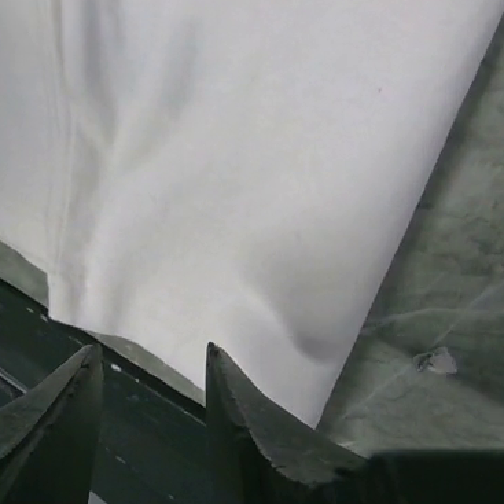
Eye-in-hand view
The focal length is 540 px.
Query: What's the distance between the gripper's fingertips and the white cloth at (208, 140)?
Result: 2.7 in.
